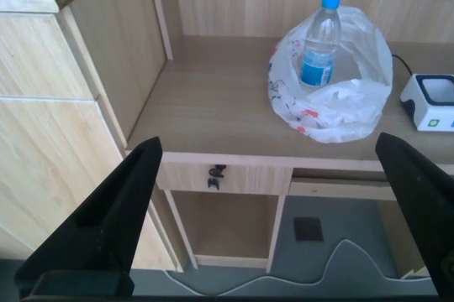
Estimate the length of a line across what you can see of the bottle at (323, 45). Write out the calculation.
Physical size ≈ 6.0 cm
Edge pixels: (305, 42), (337, 48)
Apparent size = sqrt((337 - 305)^2 + (48 - 42)^2) = 33 px
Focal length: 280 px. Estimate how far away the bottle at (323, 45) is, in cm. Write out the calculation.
Depth = focal length * physical size / apparent size = 280 * 6.0 / 33 = 50.9 cm
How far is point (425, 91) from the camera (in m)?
0.547
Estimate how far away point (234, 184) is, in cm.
58.6
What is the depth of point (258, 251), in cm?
95.4
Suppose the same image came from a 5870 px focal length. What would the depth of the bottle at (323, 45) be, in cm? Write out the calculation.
Depth = focal length * physical size / apparent size = 5870 * 6.0 / 33 = 1067.3 cm
